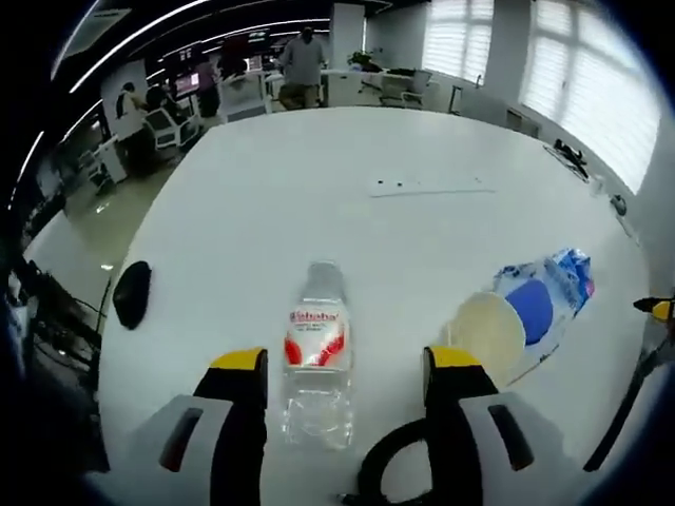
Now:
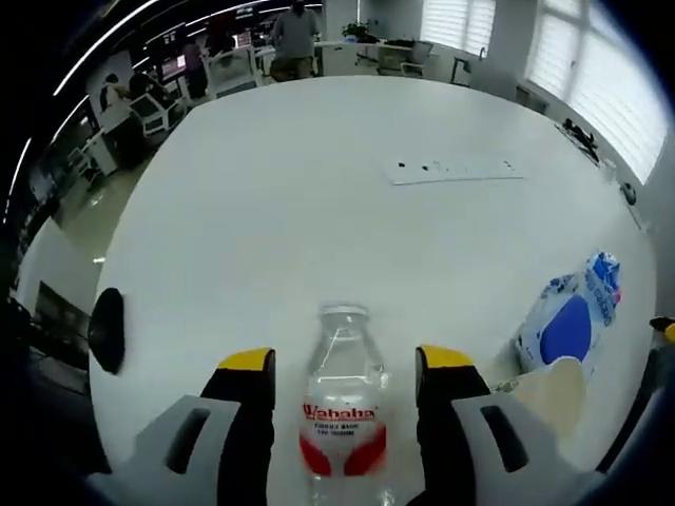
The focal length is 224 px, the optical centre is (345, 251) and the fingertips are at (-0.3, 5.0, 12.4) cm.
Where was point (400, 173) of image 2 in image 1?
[379, 188]
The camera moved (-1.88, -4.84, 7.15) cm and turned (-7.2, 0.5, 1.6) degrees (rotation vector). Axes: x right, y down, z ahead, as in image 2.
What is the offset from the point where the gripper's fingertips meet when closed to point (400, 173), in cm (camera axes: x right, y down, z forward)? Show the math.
Match in image 1: (379, 188)
Lens distortion: small
Without the rotation = (379, 188) rotated by (7.2, -0.5, -1.6) degrees = (376, 155)
Disparity in x = 376 - 400 = -24 px
Pixels from centre = 376 - 345 = 31 px
Depth = (focal length · move right - pixels from centre · move ahead) / disparity = (224 · (-1.88) - 31 · 7.15) / (-24) = (-421.12 - 221.65) / (-24) = -642.77 / (-24) = 26.8 cm
Right of the camera ≈ 7.1 cm
Down from the camera ≈ -10.1 cm
From the fingertips = (right, down, depth) - fingertips = (7.1, -10.1, 26.8) - (-0.3, 5.0, 12.4) = (7.4, -15.1, 14.4) cm
Between the fingers? no
